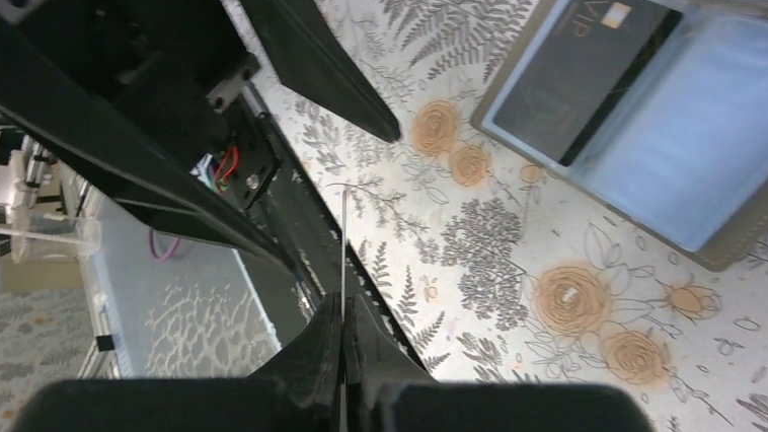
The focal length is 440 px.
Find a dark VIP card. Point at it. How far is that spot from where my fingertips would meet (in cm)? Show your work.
Where the fingertips would meet: at (345, 299), depth ≈ 14.9 cm
Dark VIP card: at (607, 37), depth ≈ 22.4 cm
Forward = object depth − fingertip depth = 22.4 − 14.9 = 7.5 cm
Right of the fingertips ≈ 13.5 cm
Down from the fingertips ≈ -12.6 cm
Total distance = √(forward² + right² + down²) = √(7.5² + 13.5² + (-12.6)²) = 19.9 cm
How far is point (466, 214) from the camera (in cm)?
29.3
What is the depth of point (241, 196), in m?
0.463
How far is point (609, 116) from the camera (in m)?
0.225
